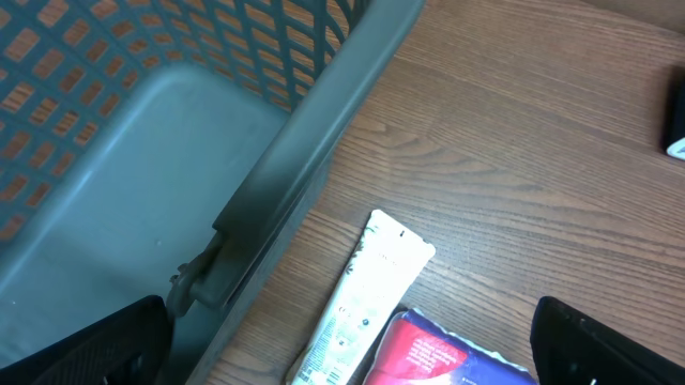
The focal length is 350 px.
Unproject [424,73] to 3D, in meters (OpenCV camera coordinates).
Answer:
(0.096, -0.144, 0.416)

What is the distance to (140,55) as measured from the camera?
350mm

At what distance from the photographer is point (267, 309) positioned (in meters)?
0.358

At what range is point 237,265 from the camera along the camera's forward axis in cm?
9.4

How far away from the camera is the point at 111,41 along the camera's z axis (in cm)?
31.8

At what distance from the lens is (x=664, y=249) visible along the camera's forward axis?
36.8 cm

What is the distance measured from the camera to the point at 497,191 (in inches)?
15.10

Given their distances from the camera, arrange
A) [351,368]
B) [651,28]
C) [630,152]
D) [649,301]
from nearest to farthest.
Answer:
1. [351,368]
2. [649,301]
3. [630,152]
4. [651,28]

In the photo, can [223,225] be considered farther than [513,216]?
No

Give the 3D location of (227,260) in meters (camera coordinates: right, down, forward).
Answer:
(-0.032, 0.018, 0.094)

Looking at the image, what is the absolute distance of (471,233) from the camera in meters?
0.374

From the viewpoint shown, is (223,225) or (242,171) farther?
(242,171)

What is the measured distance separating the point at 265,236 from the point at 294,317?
285 mm

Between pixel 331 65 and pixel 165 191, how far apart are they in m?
0.319

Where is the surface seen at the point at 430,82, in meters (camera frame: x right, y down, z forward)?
(0.103, -0.131, 0.413)

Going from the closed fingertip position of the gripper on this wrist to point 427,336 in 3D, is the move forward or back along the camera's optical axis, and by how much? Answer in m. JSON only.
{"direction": "forward", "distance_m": 0.203}

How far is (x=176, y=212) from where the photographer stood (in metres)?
0.361

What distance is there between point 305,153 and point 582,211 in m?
0.390

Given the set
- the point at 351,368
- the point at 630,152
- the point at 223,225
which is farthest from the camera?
the point at 630,152

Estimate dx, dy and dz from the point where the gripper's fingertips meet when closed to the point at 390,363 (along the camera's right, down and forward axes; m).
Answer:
(0.041, 0.112, 0.202)

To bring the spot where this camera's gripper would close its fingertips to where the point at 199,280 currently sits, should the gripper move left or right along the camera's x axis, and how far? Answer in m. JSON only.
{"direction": "left", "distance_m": 0.038}

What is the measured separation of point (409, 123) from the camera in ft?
1.319

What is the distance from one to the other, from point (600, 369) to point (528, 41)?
1.509ft

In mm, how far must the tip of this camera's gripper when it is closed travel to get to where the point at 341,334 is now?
239

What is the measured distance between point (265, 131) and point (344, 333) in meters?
0.222

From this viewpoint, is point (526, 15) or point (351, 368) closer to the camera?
point (351, 368)

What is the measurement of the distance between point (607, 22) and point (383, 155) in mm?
333
